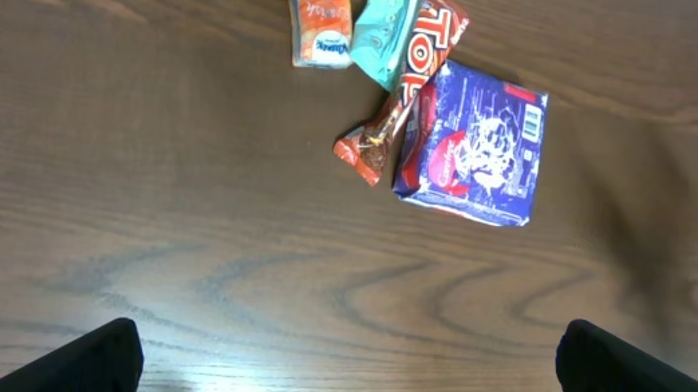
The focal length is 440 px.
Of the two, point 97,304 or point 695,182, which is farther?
point 695,182

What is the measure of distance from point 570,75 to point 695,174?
0.704ft

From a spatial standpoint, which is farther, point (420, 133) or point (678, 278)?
point (678, 278)

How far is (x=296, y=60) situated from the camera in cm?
38.1

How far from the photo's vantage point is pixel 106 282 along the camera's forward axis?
0.345m

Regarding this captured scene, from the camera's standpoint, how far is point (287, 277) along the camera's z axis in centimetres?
38.5

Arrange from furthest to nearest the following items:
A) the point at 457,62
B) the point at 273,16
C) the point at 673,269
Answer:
1. the point at 673,269
2. the point at 457,62
3. the point at 273,16

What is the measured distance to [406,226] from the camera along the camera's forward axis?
0.418 meters

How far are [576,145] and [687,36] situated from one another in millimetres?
230

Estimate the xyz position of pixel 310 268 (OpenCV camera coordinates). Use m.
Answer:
(-0.035, 0.065, 0.391)

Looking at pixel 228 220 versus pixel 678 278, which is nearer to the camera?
pixel 228 220

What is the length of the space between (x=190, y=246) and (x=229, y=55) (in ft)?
0.553

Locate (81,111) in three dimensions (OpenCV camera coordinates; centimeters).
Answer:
(-21.4, -6.7, 34.4)

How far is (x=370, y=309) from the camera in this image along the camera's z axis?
405 mm

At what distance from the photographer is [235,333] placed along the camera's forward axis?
371 millimetres

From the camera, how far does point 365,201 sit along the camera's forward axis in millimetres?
408

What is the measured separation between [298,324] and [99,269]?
168 millimetres

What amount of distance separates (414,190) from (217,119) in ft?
0.588

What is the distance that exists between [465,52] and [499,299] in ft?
0.835

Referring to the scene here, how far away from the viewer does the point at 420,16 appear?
0.364 metres

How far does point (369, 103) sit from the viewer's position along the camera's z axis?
1.354 ft

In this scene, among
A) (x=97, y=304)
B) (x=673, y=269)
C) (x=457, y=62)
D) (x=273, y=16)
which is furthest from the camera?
(x=673, y=269)

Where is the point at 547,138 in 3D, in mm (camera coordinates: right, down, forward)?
(214, -62, 468)
